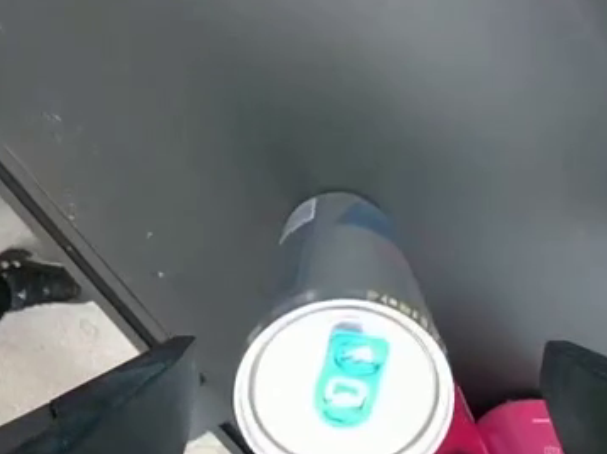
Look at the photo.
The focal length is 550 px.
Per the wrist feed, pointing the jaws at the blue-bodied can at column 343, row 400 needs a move down.
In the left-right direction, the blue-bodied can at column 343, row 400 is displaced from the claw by 0.2 inches to the left.
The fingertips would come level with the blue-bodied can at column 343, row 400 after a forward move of 0.8 inches.
